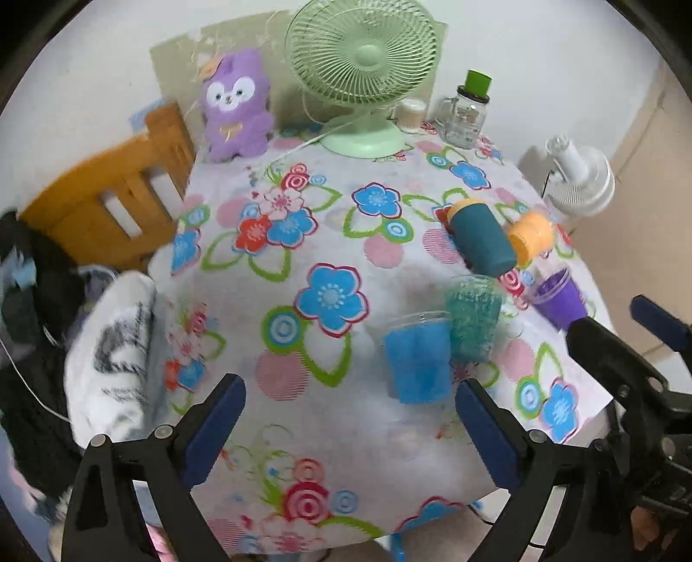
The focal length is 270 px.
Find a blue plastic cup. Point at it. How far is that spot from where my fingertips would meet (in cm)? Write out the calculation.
Where the fingertips would meet: pixel (348, 369), depth ≈ 13.1 cm
Blue plastic cup: pixel (416, 340), depth ≈ 23.0 cm
Ahead = object depth - fingertip depth = 23.0 - 13.1 = 9.9 cm
Right of the fingertips ≈ 6.1 cm
Down from the fingertips ≈ 0.1 cm
Total distance = √(ahead² + right² + down²) = √(9.9² + 6.1² + 0.1²) = 11.6 cm
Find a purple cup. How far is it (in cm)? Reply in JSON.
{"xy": [556, 297], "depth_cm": 26.9}
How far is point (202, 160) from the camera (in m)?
0.437
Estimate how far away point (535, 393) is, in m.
0.265
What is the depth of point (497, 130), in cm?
59.2
